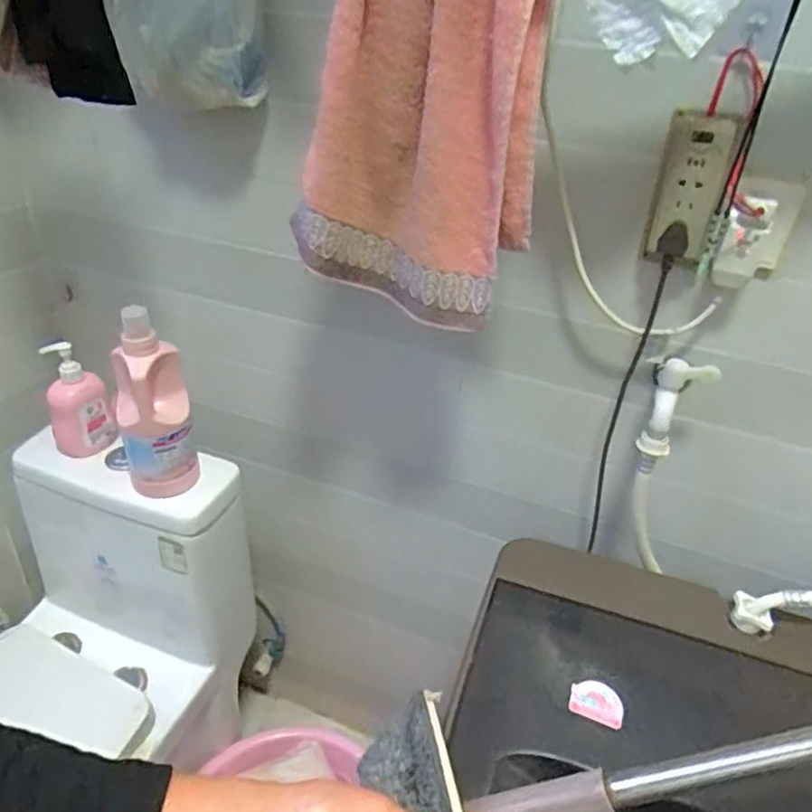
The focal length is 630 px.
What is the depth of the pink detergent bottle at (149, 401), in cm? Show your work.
Opposite edges: (137, 305), (166, 498)
Actual size ≈ 27.3 cm
Size in pixels = √((166 − 137)² + (498 − 305)²) = 195 px
Distance from the camera = focal length × actual size ÷ size in pixels = 630 × 27.3 ÷ 195 = 88.2 cm
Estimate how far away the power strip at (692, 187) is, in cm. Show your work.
Opposite edges: (718, 113), (682, 263)
Actual size ≈ 16.5 cm
Size in pixels = √((718 − 682)² + (263 − 113)²) = 154 px
Distance from the camera = focal length × actual size ÷ size in pixels = 630 × 16.5 ÷ 154 = 67.5 cm
